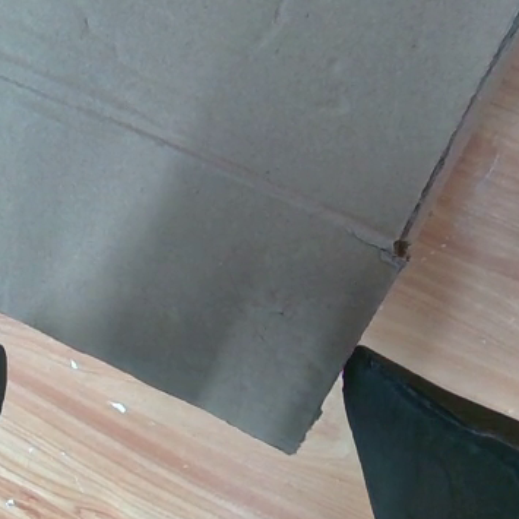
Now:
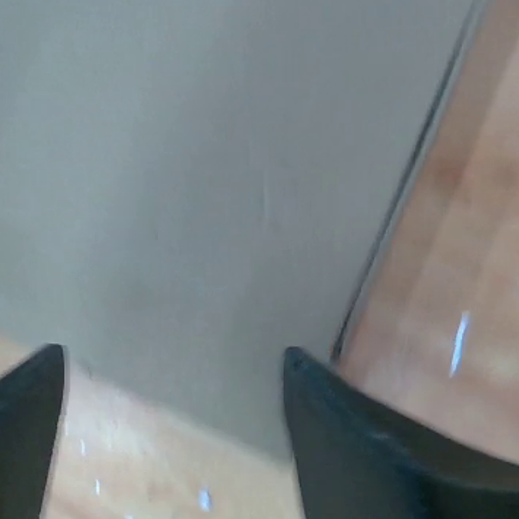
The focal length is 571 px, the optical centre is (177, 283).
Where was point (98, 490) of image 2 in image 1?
[77, 368]
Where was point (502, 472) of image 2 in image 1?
on the gripper
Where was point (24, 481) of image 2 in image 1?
on the gripper
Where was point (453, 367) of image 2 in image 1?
out of view
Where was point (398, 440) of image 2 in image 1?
on the gripper
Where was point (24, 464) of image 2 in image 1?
on the gripper
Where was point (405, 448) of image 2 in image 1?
on the gripper
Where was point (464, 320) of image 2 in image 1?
out of view
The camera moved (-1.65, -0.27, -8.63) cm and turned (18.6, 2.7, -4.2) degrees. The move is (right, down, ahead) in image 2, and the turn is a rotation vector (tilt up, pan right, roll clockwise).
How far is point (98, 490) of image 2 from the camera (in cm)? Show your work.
In image 1: (77, 368)
Lens distortion: small
Without the rotation = (77, 368) rotated by (-18.6, -2.7, 4.2) degrees = (22, 567)
Parallax in y = 567 - 490 = 77 px
Pixels from centre = 567 - 283 = 284 px
Depth = (focal length × move down - pixels from centre × move ahead) / parallax = (571 × (-0.27) - 284 × (-8.63)) / 77 = (-154.17 - (-2450.92)) / 77 = 2296.75 / 77 = 29.8 cm
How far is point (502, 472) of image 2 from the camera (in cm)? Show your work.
In image 1: it moves with the camera, so can't triangulate
Depth by eye ≈ 7.1 cm
